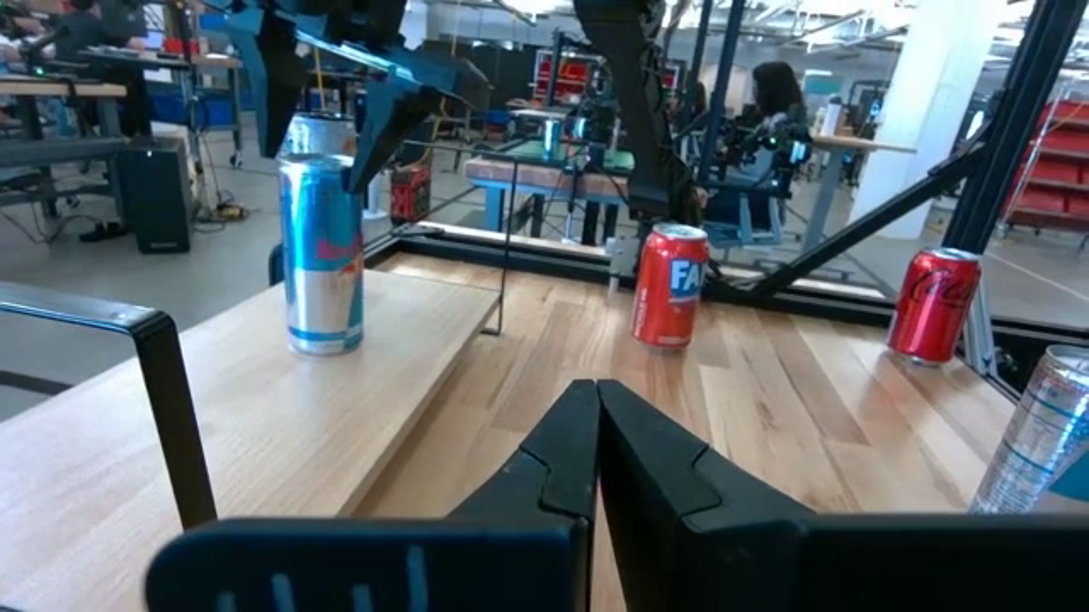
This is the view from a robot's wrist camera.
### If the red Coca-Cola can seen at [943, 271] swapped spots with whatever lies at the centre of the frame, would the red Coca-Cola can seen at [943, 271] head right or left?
left

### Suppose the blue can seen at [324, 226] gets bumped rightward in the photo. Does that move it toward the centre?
yes

